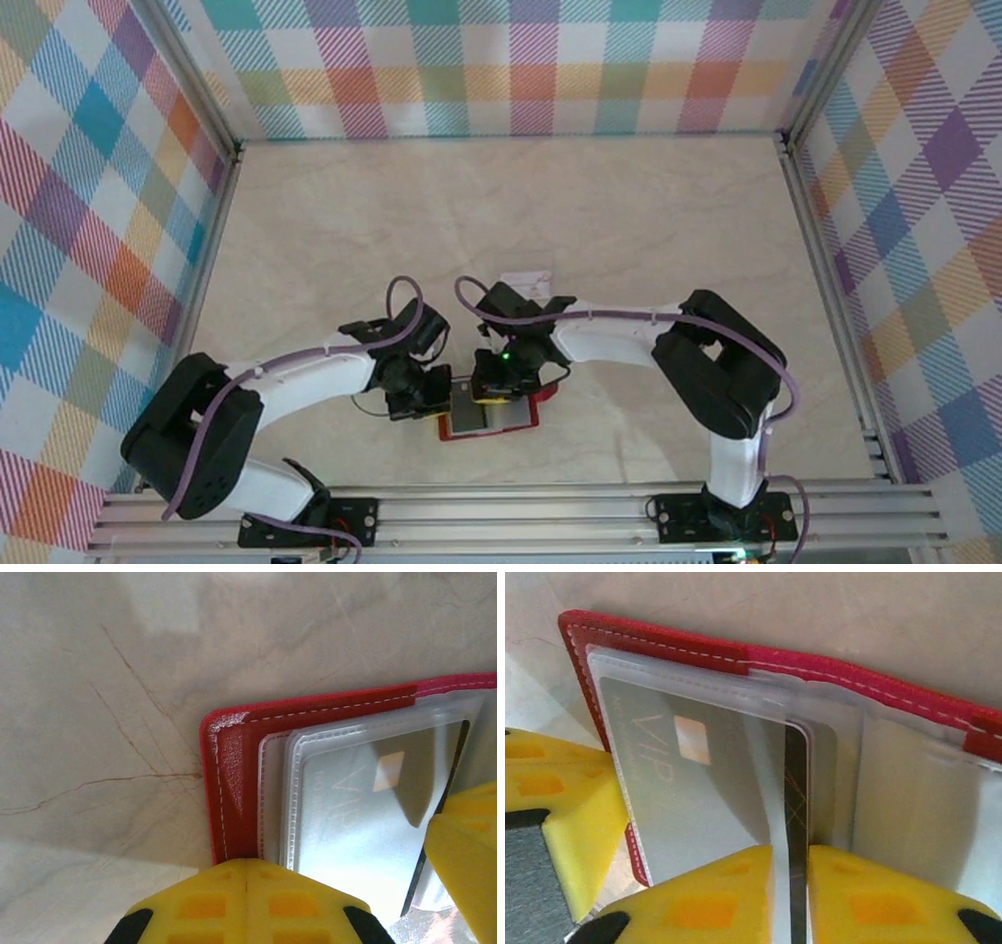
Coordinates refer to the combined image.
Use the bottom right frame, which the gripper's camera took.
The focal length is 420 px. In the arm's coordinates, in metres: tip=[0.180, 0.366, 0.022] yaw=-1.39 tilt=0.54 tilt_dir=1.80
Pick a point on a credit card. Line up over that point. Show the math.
Credit card: pixel (705, 783)
Going straight down, the gripper lands at: (796, 858)
Offset right in the image ≈ -0.024 m
Offset up in the image ≈ 0.013 m
Image right, in the arm's axes = (cos(yaw), sin(yaw)) = (cos(-1.39), sin(-1.39)) = (0.180, -0.984)
Image up, in the arm's axes = (-sin(yaw), cos(yaw)) = (0.984, 0.180)
Move = offset right × image right + offset up × image up = -0.024 × (0.180, -0.984) + 0.013 × (0.984, 0.180) = (0.008, 0.026) m
New position = tip + move = (0.180, 0.366) + (0.008, 0.026) = (0.188, 0.392) m
Length of the move = √(0.008² + 0.026²) = 0.027 m
Lined up before the move (within 0.02 m)? 0.027 ≥ 0.02, so no
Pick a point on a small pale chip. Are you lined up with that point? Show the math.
Small pale chip: pixel (694, 741)
Going straight down, the gripper lands at: (796, 858)
Offset right in the image ≈ -0.025 m
Offset up in the image ≈ 0.024 m
Image right, in the arm's axes = (cos(yaw), sin(yaw)) = (cos(-1.39), sin(-1.39)) = (0.180, -0.984)
Image up, in the arm's axes = (-sin(yaw), cos(yaw)) = (0.984, 0.180)
Move = offset right × image right + offset up × image up = -0.025 × (0.180, -0.984) + 0.024 × (0.984, 0.180) = (0.019, 0.029) m
New position = tip + move = (0.180, 0.366) + (0.019, 0.029) = (0.199, 0.395) m
Length of the move = √(0.019² + 0.029²) = 0.035 m
Lined up (within 0.02 m)? 0.035 ≥ 0.02, so no
